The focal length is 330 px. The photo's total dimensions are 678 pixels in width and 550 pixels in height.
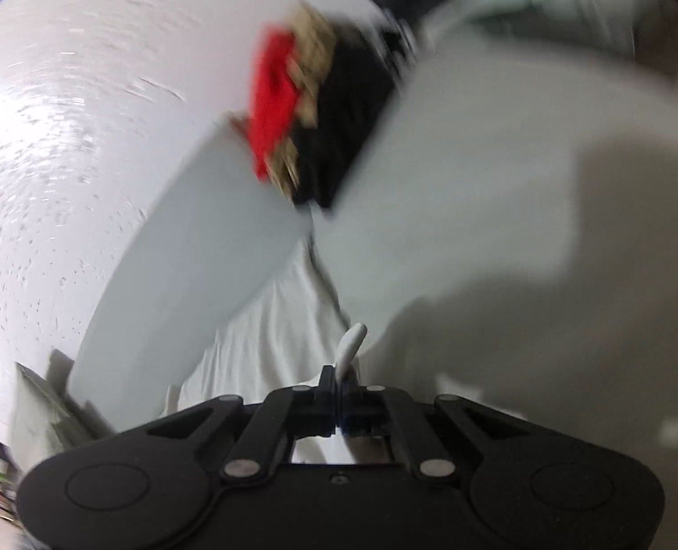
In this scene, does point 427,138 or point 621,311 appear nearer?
point 621,311

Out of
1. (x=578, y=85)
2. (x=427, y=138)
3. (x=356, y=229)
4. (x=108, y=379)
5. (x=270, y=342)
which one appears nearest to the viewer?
(x=578, y=85)

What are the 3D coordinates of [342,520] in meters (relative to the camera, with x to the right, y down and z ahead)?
(0.000, 0.038, 0.042)

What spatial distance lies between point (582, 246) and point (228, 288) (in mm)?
503

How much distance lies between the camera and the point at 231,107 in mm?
539

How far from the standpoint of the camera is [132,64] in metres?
0.444

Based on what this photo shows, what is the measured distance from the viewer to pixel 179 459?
5.2 centimetres

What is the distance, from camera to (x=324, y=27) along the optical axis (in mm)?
280

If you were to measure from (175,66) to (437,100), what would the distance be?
50.5 cm

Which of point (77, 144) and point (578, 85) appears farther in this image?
point (77, 144)

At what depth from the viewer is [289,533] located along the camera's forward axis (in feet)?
0.126

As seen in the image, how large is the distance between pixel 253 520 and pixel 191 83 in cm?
65.7

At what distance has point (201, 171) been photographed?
48.8 centimetres

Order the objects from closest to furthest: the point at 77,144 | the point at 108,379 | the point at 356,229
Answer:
1. the point at 356,229
2. the point at 77,144
3. the point at 108,379

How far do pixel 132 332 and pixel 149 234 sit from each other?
207 mm

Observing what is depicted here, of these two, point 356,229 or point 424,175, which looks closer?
point 424,175

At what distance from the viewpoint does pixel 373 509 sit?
4.4cm

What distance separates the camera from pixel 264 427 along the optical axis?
0.069 m

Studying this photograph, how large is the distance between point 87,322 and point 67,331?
3.77 inches

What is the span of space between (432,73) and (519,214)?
0.224 meters

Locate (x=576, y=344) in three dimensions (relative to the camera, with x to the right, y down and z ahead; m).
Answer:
(0.092, 0.025, 0.103)

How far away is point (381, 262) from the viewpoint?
0.244 m

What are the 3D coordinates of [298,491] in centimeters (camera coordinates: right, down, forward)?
(-0.7, 3.7, 4.8)
